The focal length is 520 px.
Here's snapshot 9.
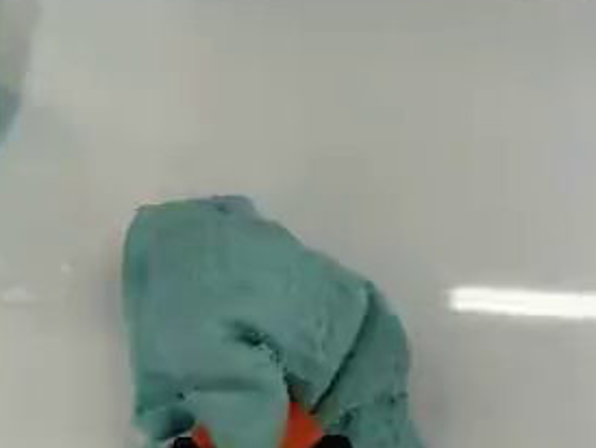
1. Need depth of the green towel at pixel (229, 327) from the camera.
around 14 cm
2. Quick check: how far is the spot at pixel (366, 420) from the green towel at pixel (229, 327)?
around 6 cm
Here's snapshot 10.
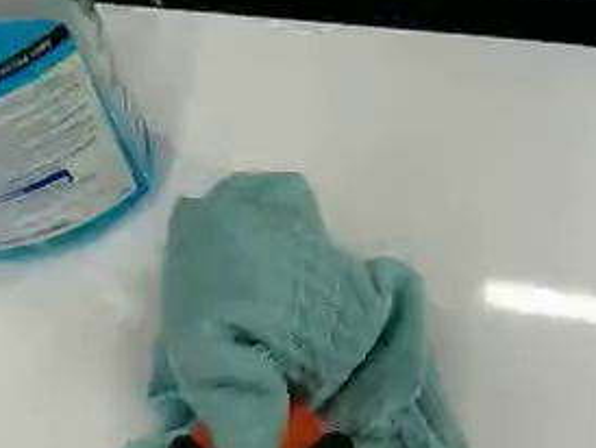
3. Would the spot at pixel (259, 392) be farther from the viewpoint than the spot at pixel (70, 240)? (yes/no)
no
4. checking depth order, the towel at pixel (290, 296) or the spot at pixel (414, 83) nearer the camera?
the towel at pixel (290, 296)
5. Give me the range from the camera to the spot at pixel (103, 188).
around 20 cm
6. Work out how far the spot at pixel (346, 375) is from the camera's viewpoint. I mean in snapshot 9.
around 16 cm
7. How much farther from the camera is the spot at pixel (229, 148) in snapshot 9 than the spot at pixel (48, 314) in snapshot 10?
5 cm
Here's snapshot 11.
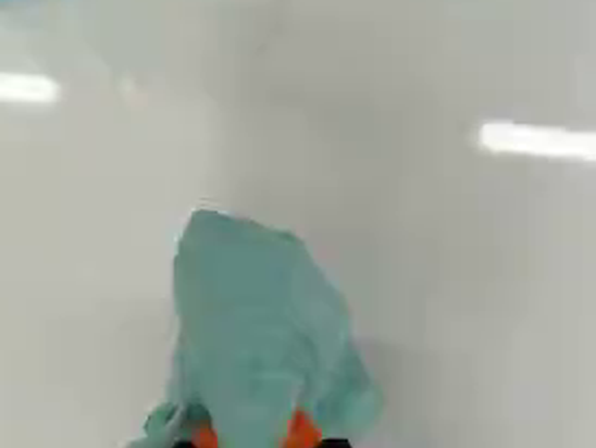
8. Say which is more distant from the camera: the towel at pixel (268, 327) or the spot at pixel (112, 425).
the spot at pixel (112, 425)
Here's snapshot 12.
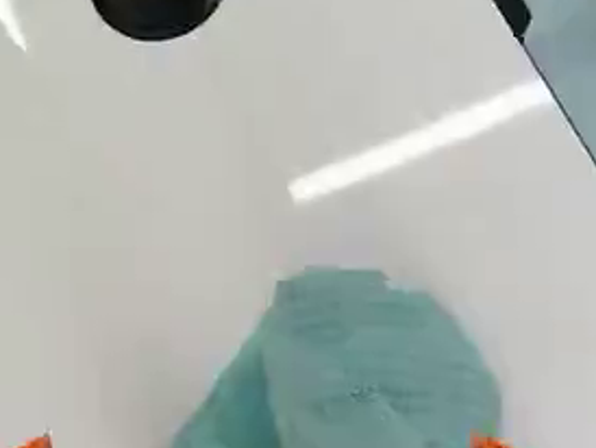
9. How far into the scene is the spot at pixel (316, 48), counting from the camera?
around 36 cm
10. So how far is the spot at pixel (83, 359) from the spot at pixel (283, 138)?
around 18 cm
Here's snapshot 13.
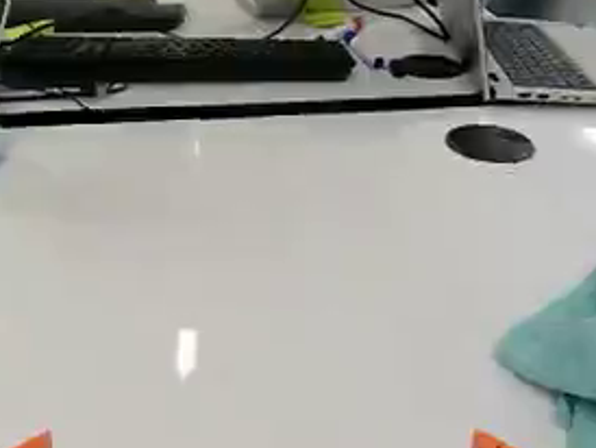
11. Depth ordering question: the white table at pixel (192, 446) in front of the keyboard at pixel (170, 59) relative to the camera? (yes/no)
yes
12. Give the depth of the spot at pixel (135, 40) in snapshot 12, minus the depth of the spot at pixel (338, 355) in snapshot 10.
21 cm
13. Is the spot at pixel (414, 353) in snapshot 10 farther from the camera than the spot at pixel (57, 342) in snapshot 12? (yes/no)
no
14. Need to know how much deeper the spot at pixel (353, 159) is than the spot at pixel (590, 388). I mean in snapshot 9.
around 5 cm
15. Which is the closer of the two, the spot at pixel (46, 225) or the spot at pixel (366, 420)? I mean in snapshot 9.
the spot at pixel (366, 420)
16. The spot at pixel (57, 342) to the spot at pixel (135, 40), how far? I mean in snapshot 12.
around 20 cm
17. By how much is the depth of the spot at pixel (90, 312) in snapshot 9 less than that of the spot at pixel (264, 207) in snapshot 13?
25 cm
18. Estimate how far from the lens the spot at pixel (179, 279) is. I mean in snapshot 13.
around 38 cm
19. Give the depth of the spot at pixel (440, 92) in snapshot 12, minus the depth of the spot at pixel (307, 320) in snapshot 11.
21 cm
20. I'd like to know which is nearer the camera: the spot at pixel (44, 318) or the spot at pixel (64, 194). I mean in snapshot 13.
the spot at pixel (44, 318)
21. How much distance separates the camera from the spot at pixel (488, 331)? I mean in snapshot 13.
around 35 cm
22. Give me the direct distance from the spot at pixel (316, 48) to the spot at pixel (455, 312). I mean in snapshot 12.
around 19 cm
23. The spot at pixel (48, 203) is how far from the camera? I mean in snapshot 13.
around 47 cm
